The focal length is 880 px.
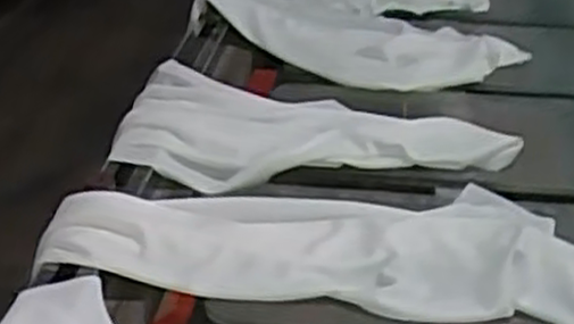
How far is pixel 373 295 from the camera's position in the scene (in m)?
0.687

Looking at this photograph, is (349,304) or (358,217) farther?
(358,217)

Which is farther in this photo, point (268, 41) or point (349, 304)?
point (268, 41)

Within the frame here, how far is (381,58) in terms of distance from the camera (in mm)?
1106

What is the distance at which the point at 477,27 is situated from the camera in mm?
1309

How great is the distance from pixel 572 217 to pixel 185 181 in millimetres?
362

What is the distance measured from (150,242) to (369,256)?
0.177 meters

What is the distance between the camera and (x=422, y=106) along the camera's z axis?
3.409 ft

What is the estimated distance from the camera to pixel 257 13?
1218mm

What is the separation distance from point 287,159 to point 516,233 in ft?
0.824

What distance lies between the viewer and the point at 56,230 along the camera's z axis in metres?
0.721

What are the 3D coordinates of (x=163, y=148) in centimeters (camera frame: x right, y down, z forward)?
(-12.3, -1.4, 88.3)

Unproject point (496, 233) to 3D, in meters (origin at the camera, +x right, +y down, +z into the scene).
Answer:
(0.173, 0.059, 0.728)

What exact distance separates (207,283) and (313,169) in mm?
203

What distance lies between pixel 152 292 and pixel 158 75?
31.9 centimetres

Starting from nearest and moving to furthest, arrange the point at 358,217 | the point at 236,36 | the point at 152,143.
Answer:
the point at 358,217
the point at 152,143
the point at 236,36

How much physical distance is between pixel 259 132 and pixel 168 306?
309 mm

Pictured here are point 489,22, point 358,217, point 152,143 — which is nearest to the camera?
point 358,217

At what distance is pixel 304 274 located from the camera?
2.301 ft

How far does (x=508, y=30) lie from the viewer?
131.7 centimetres

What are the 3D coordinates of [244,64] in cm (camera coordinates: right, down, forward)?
(-5.8, -13.4, 121.1)

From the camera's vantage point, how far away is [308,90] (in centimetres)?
105.7

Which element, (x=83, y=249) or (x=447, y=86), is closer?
(x=83, y=249)
